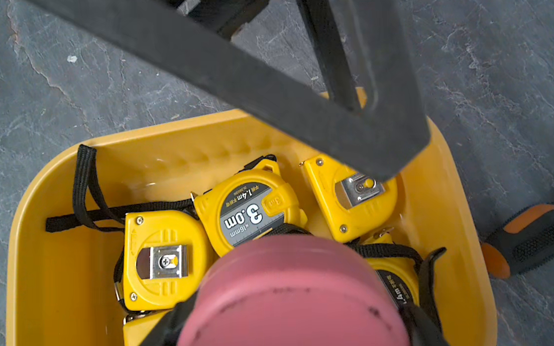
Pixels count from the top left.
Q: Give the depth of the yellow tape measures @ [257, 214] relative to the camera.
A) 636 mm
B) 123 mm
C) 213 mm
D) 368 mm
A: C
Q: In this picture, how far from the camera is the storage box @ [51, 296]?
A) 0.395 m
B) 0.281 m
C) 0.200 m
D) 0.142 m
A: C
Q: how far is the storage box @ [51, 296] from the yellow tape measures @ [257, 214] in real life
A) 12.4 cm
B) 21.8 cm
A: A
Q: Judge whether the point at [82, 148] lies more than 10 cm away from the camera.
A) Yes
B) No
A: A
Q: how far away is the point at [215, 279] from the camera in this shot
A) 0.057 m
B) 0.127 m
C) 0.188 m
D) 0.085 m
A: D
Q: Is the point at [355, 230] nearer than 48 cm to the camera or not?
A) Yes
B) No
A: A
